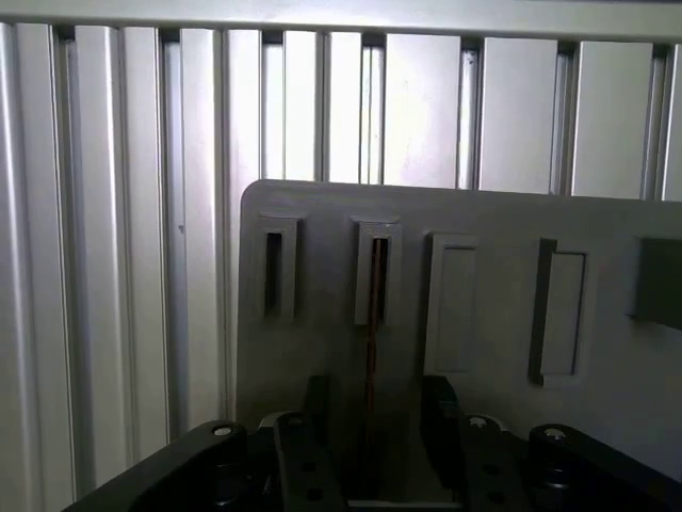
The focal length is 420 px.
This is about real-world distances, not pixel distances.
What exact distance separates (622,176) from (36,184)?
237 millimetres

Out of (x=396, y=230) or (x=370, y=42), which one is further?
(x=370, y=42)

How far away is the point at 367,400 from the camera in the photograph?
167mm

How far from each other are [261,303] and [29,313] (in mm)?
102

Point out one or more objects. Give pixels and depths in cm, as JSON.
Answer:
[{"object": "tray", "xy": [490, 213], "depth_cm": 16.3}, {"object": "ram", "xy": [374, 320], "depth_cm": 14.8}]

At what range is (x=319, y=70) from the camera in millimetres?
165

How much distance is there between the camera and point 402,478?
0.17 m

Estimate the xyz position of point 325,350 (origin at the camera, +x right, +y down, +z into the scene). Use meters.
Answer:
(-0.006, 0.035, 0.166)

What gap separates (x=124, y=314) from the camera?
0.17m

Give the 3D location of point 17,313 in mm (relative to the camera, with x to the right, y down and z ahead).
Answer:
(-132, 21, 169)

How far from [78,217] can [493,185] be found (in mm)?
168

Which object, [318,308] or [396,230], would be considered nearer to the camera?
[396,230]

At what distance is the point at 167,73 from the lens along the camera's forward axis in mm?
166

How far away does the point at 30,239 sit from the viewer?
0.17 metres

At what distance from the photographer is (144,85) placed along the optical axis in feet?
0.54

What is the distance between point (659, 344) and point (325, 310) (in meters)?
0.14

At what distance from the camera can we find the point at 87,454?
0.581 feet
